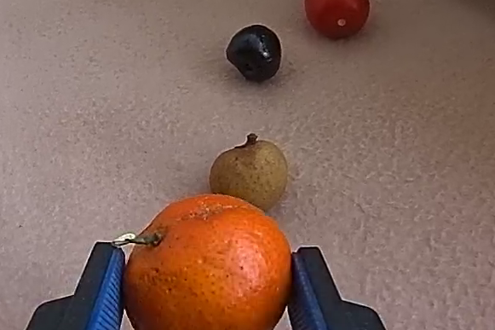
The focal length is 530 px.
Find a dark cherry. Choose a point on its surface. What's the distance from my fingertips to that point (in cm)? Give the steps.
Where the fingertips would meet: pixel (205, 271), depth ~ 12.9 cm
Dark cherry: pixel (256, 48), depth ~ 22.7 cm
Ahead = object depth - fingertip depth = 22.7 - 12.9 = 9.8 cm
Right of the fingertips ~ 2.3 cm
Down from the fingertips ~ -7.1 cm
Total distance = sqrt(ahead**2 + right**2 + down**2) = sqrt(9.8**2 + 2.3**2 + (-7.1)**2) = 12.3 cm
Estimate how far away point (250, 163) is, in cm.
18.5
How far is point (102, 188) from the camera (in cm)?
21.3
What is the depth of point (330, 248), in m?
0.183
